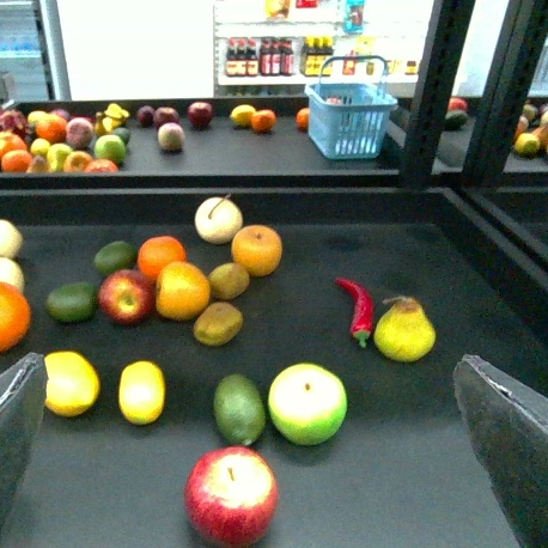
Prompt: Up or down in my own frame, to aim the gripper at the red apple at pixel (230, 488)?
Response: down

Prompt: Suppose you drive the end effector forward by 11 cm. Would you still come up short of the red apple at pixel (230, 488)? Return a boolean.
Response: true

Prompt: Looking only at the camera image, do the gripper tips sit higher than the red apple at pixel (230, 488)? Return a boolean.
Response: true

